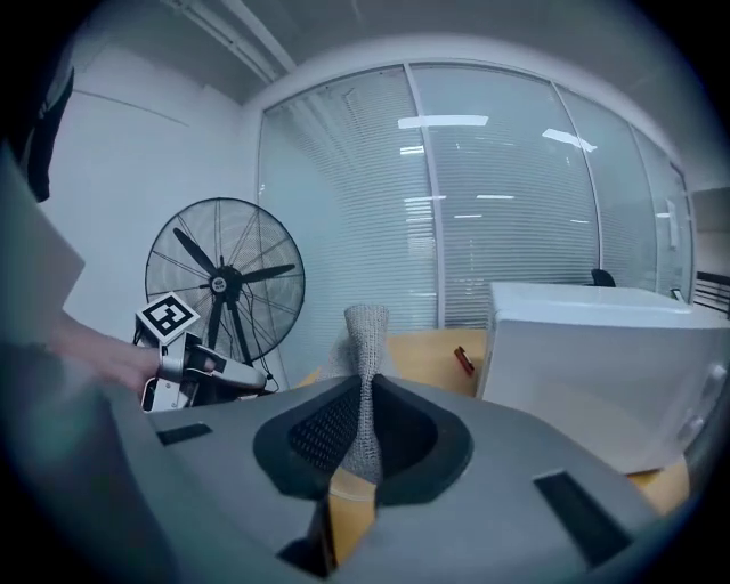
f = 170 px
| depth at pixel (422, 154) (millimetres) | 718 |
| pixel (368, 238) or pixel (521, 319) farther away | pixel (368, 238) |
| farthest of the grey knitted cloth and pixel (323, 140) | pixel (323, 140) |
